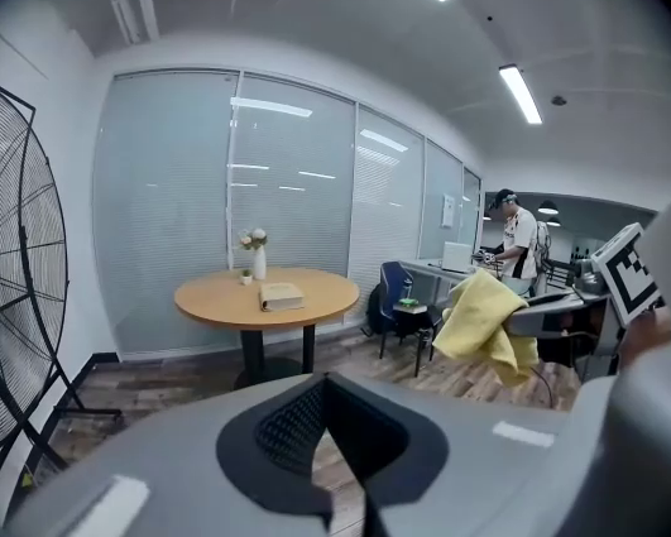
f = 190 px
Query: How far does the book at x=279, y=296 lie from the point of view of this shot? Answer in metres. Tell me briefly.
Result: The z-distance from the camera to the book at x=279, y=296 is 0.694 m.
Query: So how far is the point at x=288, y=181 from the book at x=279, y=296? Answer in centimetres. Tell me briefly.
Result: Taking depth into account, the point at x=288, y=181 and the book at x=279, y=296 are 112.7 cm apart.
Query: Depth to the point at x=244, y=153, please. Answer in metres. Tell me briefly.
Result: In camera coordinates, the point at x=244, y=153 has a depth of 1.242 m.
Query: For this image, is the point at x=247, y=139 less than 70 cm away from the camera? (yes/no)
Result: No
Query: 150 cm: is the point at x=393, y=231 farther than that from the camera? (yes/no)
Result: Yes
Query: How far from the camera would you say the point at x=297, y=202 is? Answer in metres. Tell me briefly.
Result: Along the camera's viewing axis, the point at x=297, y=202 is 1.528 m out.
